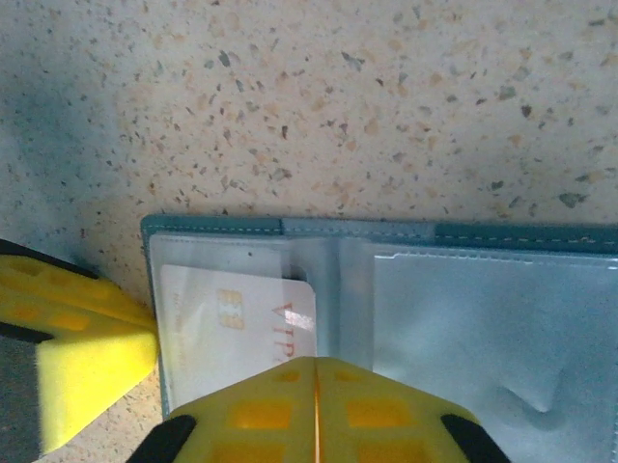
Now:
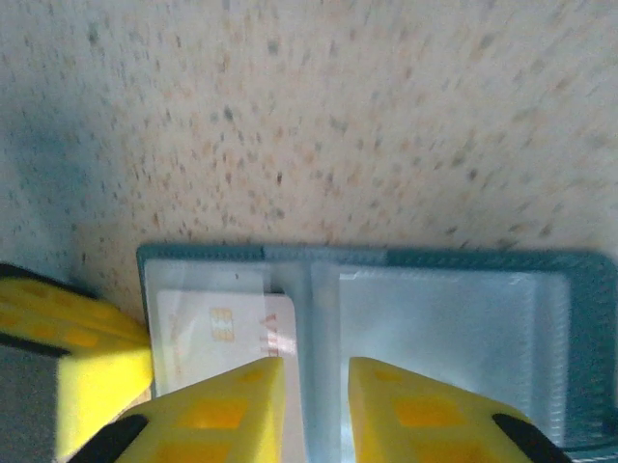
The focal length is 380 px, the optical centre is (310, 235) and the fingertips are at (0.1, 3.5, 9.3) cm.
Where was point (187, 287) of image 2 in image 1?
[194, 266]
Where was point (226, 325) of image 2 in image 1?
[235, 310]
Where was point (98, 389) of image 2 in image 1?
[89, 377]
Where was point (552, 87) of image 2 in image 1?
out of view
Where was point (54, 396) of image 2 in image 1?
[36, 386]
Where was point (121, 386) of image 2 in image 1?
[116, 370]
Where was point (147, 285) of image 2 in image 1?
[152, 262]
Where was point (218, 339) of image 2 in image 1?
[226, 325]
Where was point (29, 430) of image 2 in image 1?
[10, 422]
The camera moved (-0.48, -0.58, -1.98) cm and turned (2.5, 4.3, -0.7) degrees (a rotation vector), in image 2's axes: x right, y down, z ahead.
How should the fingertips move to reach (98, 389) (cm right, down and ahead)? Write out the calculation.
Same point in image 1: (89, 377)
Lens distortion: small
With the camera's turn undone = (89, 377) rotated by (-2.5, -4.3, 0.7) degrees = (43, 401)
Parallax in x = 43 - 98 = -55 px
Pixels from centre = 43 - 310 = -267 px
Depth = (focal length * move right - pixels from centre * move ahead) / parallax = (380 * (-0.48) - (-267) * (-1.98)) / (-55) = (-182.4 - 528.66) / (-55) = -711.06 / (-55) = 12.9 cm
Right of the camera = (x - centre x) * depth / focal length = (98 - 310) * 12.9 / 380 = -7.2 cm
Down from the camera = (y - centre y) * depth / focal length = (389 - 235) * 12.9 / 380 = 5.2 cm
Offset = (right, down, depth) - fingertips = (-7.2, 5.2, 12.9) - (0.1, 3.5, 9.3) = (-7.3, 1.7, 3.6) cm
Between the fingers? no
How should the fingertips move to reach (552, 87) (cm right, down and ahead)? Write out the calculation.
Same point in image 1: out of view, so can't triangulate
Depth ~ 9.5 cm
Right of the camera = (x - centre x) * depth / focal length = (552 - 310) * 9.5 / 380 = 6.0 cm
Down from the camera = (y - centre y) * depth / focal length = (87 - 235) * 9.5 / 380 = -3.7 cm
Offset = (right, down, depth) - fingertips = (6.0, -3.7, 9.5) - (0.1, 3.5, 9.3) = (5.9, -7.2, 0.2) cm
Between the fingers? no
